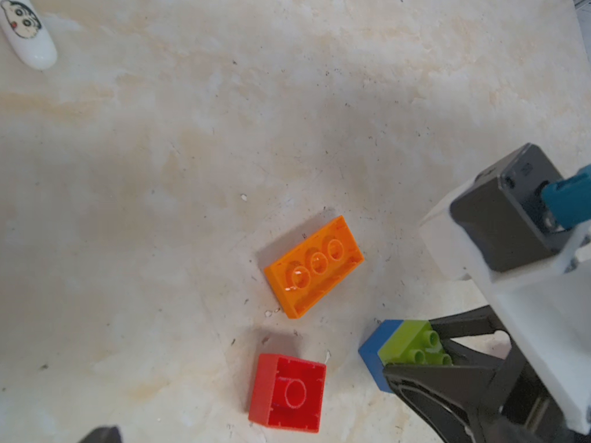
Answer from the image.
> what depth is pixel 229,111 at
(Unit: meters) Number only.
0.232
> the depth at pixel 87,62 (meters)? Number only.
0.192
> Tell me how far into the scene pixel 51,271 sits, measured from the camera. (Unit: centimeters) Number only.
16.6
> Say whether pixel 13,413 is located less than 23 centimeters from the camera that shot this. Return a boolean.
True
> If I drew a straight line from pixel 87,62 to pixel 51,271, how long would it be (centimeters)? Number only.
9.7
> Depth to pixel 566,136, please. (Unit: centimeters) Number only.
52.5
